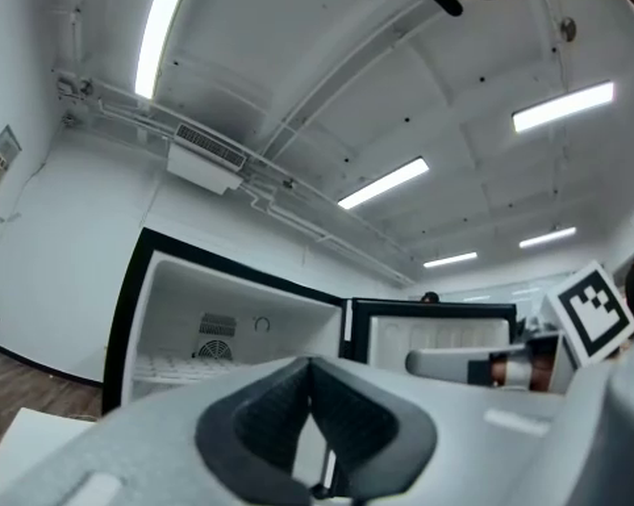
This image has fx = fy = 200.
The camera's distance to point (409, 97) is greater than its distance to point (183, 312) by five feet.
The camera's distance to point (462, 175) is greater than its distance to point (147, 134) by three feet.
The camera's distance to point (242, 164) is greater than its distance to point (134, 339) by seven feet.
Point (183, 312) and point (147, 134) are ten feet apart.
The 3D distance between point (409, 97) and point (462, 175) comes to six feet.
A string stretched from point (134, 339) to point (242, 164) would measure eight feet.
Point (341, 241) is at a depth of twelve feet.
